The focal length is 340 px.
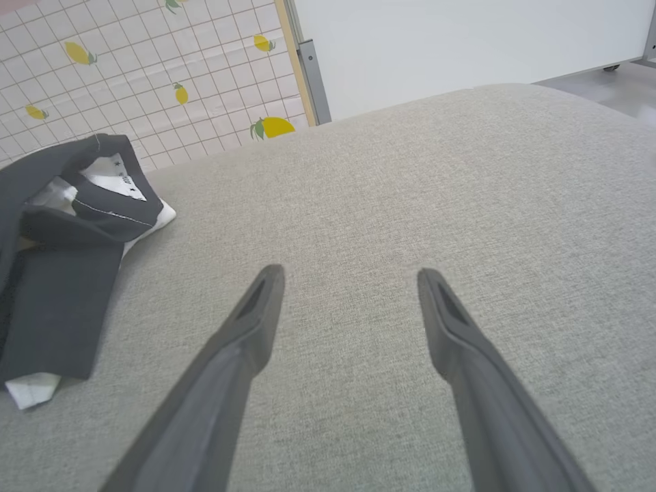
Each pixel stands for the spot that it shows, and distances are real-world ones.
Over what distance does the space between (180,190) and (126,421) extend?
239 millimetres

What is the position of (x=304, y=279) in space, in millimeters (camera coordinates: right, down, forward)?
(-14, 22, 218)

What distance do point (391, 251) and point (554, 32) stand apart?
1.227m

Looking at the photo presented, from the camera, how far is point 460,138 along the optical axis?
0.322 meters

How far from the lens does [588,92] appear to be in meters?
1.172

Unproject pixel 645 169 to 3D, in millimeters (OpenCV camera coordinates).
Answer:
(240, -58, 241)

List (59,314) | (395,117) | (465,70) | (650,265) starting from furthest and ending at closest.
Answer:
(465,70)
(395,117)
(59,314)
(650,265)

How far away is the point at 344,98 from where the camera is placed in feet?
3.452

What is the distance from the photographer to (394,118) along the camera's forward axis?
40.3 cm

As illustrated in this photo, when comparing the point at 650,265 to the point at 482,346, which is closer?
the point at 482,346

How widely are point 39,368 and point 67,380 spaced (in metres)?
0.016

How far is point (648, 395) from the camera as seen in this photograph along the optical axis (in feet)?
0.449

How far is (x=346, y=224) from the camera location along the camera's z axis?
25.0 centimetres

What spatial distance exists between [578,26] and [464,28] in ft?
1.268

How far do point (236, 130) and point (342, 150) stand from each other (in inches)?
25.67

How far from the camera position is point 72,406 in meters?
0.190

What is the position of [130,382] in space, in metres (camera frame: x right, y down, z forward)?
(-0.111, 0.077, 0.192)

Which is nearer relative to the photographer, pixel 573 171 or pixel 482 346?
pixel 482 346

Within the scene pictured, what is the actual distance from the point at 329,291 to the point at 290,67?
788 mm

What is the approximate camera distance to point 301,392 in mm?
168

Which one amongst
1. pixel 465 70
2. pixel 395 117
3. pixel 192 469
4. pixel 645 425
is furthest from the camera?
pixel 465 70

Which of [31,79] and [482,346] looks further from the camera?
[31,79]

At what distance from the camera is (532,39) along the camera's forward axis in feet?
3.314
